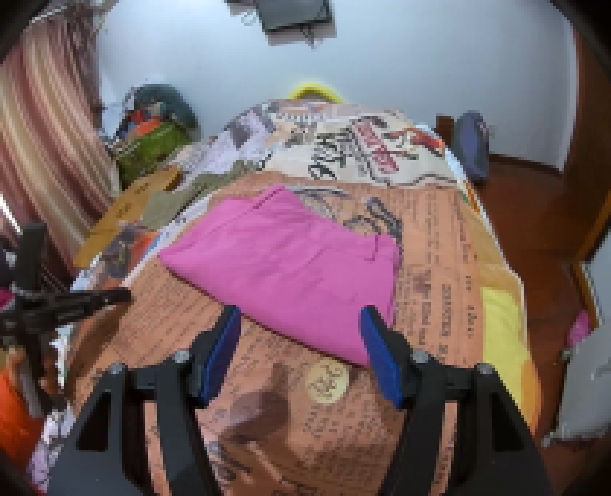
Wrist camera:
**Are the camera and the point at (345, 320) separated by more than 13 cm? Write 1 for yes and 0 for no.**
1

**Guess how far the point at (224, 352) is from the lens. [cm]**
8.6 cm.

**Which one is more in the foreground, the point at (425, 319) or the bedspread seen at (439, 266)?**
The point at (425, 319).

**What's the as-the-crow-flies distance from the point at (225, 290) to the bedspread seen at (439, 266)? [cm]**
23.8 cm.

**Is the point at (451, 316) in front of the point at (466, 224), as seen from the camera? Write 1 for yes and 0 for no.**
1

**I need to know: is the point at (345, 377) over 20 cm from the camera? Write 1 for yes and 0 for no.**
0

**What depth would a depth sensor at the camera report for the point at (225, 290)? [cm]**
21.0 cm.

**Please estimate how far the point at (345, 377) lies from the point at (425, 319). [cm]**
10.1 cm.

